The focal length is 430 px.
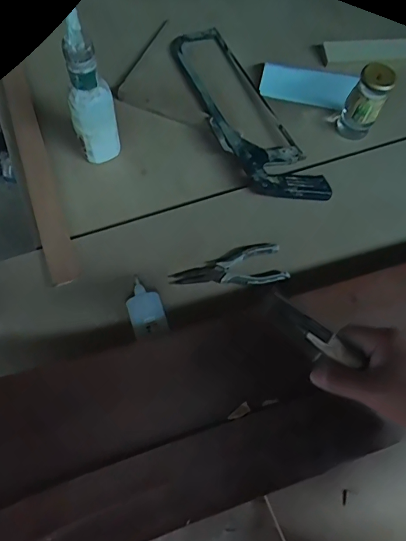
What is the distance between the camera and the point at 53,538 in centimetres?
43.0

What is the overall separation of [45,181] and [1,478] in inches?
17.14

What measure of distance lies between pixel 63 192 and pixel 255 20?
67.4cm

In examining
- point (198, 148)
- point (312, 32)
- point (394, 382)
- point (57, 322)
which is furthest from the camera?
point (312, 32)

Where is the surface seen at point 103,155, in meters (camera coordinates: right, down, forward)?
(-0.164, -0.190, 0.709)

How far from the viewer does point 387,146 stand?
0.752 meters

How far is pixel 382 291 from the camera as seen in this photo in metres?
0.596

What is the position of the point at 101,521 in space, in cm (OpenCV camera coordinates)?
(-10.8, 26.7, 45.8)

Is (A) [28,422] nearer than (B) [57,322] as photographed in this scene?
Yes

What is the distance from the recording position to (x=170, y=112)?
0.762 metres

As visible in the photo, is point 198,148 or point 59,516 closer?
point 59,516

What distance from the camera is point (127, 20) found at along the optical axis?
2.701 ft

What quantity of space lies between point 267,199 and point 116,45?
0.454 meters

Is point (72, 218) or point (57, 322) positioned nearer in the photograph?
point (57, 322)

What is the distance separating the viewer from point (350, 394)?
1.374 feet

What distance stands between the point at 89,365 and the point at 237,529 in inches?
10.58

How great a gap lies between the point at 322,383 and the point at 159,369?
205mm

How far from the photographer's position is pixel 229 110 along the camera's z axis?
78.6cm

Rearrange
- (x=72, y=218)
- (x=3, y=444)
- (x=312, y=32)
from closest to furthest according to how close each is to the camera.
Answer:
(x=3, y=444) → (x=72, y=218) → (x=312, y=32)

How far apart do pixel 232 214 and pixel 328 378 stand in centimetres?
37.9

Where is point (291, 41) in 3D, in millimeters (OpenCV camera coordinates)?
(193, -498, 936)

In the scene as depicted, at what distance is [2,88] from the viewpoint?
0.741 meters

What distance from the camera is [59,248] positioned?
24.69 inches
